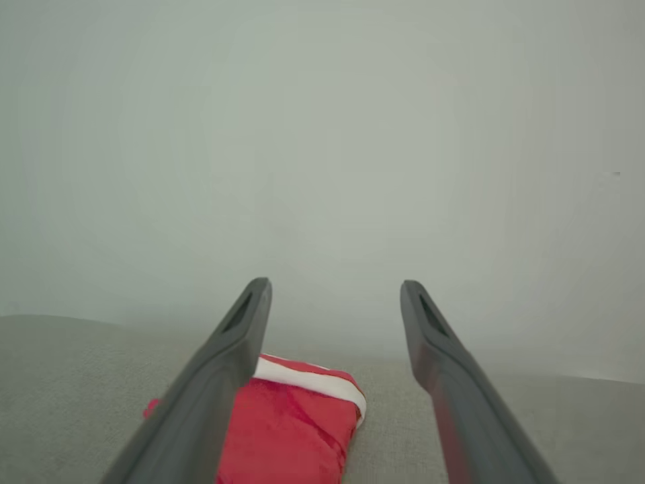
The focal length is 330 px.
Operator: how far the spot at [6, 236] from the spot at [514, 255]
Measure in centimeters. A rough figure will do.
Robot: ~112 centimeters
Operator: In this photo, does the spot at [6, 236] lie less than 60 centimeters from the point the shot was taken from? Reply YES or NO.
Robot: NO
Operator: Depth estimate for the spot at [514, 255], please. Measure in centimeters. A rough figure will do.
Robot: ~53 centimeters
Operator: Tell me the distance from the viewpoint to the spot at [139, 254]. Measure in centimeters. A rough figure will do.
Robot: ~77 centimeters
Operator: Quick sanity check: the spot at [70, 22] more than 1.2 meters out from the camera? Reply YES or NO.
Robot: NO
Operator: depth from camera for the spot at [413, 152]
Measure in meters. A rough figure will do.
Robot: ~0.54 meters
